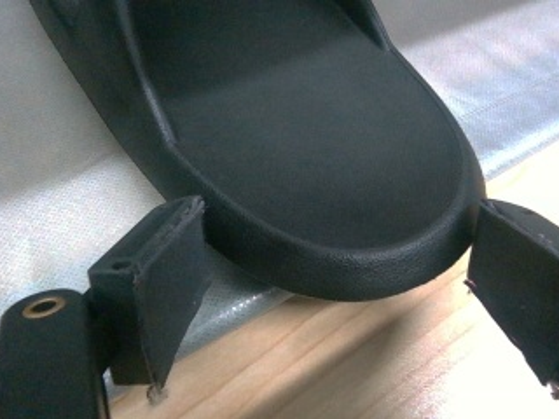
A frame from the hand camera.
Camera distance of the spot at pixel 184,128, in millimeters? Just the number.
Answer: 110
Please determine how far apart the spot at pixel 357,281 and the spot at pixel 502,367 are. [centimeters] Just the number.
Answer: 6.0
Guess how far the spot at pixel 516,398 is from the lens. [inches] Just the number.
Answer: 4.2
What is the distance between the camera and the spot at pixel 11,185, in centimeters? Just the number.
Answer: 13.7
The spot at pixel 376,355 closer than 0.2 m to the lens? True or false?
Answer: true
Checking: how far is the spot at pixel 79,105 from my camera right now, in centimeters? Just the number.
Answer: 15.7
